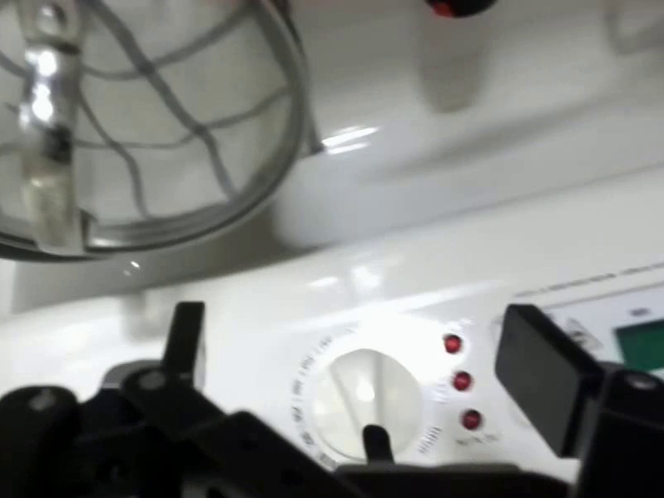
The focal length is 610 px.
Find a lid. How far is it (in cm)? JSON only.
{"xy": [68, 86], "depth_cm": 18.0}
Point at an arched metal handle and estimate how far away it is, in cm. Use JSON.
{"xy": [46, 190], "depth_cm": 19.0}
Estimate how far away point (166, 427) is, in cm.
10.6
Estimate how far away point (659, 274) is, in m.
0.29
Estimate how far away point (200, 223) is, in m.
0.26
